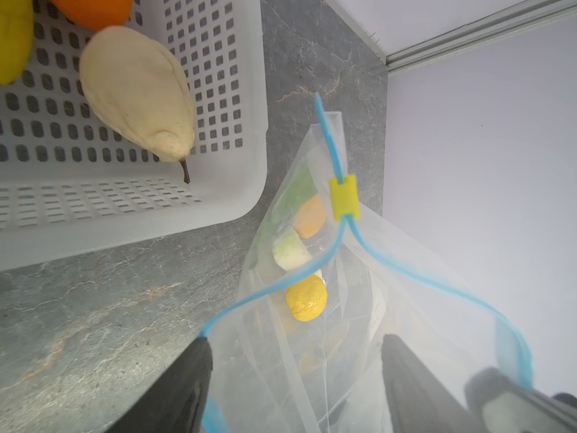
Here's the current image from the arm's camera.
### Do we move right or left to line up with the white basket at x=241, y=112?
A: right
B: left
B

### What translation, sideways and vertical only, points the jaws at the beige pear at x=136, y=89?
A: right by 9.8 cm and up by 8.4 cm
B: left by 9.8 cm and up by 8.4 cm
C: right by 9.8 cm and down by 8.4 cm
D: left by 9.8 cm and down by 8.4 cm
B

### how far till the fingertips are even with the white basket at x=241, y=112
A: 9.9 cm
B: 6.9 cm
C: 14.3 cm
C

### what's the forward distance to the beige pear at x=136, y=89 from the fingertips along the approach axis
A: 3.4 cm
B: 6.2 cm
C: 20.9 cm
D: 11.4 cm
D

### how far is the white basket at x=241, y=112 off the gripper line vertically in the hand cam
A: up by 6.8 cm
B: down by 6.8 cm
A

